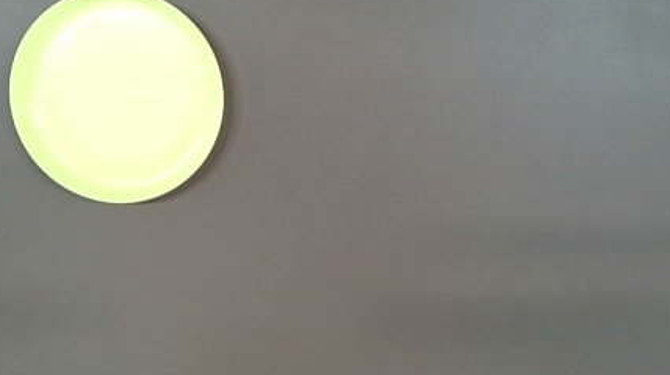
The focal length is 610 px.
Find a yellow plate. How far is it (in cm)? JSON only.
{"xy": [115, 80], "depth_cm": 53.0}
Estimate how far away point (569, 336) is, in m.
0.575
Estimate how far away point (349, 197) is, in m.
0.553
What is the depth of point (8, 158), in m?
0.547
